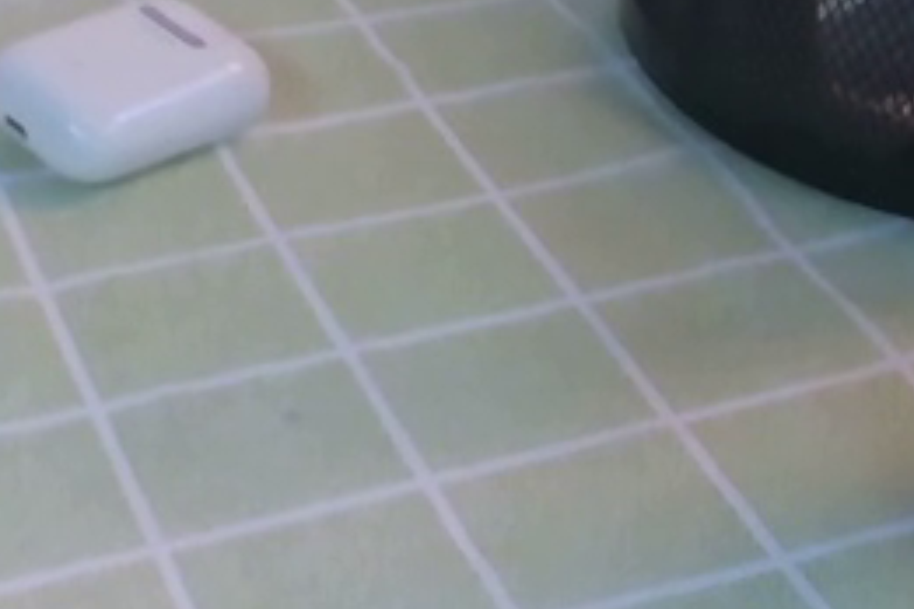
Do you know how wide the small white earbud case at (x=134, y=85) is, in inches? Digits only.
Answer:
2.0
